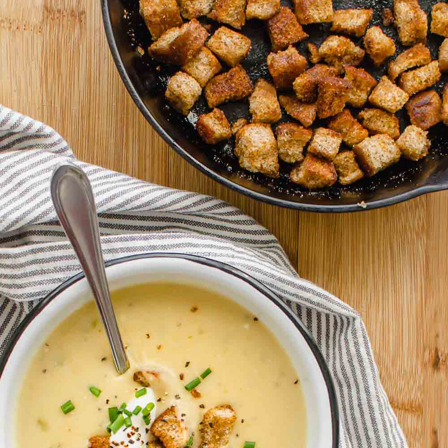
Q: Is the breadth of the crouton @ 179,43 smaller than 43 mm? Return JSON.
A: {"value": true}
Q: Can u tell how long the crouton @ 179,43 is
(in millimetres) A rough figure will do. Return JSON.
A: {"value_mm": 31}
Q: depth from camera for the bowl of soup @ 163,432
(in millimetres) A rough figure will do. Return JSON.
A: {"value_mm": 520}
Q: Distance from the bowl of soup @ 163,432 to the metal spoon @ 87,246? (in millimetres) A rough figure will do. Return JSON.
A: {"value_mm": 89}
